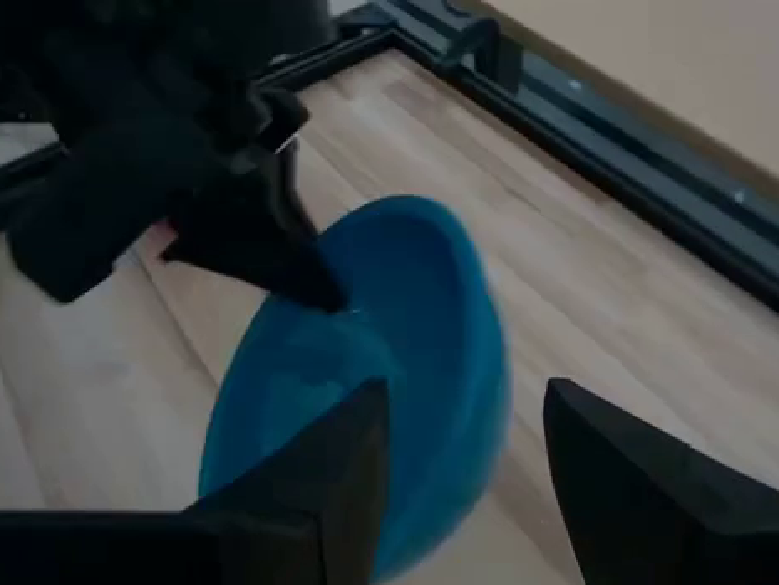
To line up with the blue bowl at 319,362, the gripper must shift left.
Looking through the camera, the blue bowl at 319,362 is about 260 mm away.
